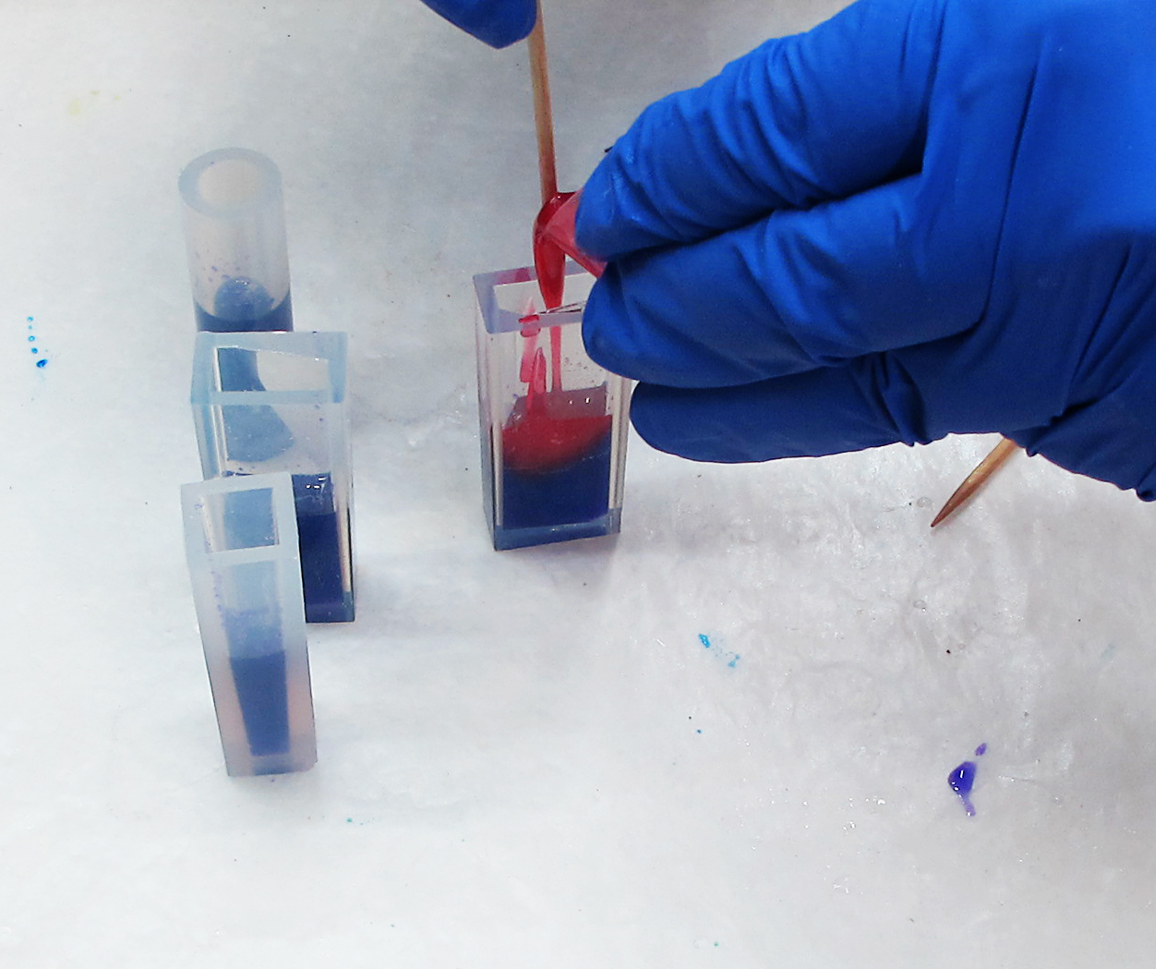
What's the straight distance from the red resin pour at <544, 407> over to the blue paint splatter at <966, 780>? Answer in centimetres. Estimated: 9.1 cm.
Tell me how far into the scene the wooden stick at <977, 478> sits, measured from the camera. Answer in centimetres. The depth is 35.1 cm.
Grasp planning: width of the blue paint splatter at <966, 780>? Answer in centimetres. Probably around 0.5 cm.
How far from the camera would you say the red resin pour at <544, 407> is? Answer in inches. 13.0 in from the camera.
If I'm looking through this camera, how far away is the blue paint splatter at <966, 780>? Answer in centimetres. Depth: 32.7 cm.
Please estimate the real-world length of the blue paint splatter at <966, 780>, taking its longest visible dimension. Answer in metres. It measures roughly 0.012 m.
